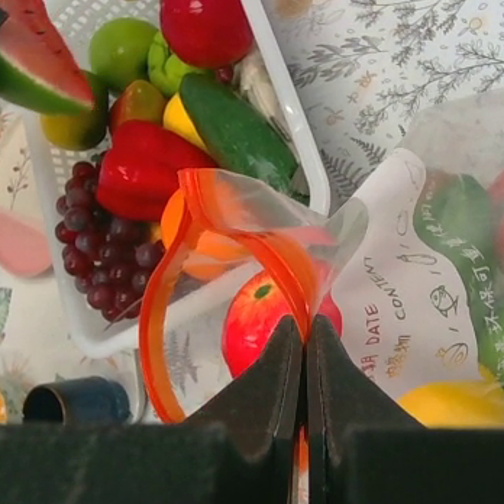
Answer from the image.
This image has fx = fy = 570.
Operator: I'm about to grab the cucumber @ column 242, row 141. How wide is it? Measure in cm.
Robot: around 4.4 cm
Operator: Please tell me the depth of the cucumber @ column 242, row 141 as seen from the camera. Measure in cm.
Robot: around 39.4 cm
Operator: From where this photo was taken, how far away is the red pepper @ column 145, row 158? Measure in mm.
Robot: around 434 mm
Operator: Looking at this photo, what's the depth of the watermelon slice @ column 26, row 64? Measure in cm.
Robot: around 35.9 cm
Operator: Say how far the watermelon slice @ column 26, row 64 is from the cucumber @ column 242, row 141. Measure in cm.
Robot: around 14.4 cm
